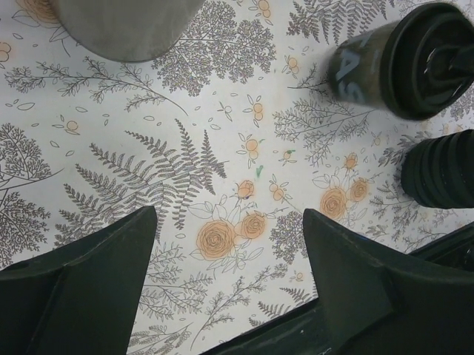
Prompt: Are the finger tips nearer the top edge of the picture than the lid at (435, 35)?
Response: no

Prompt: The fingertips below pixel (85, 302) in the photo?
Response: no

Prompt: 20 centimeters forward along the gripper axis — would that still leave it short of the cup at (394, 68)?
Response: no

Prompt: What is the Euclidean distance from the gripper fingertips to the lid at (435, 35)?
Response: 20.7 centimeters

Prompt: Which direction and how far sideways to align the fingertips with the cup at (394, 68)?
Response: right 12.5 centimeters

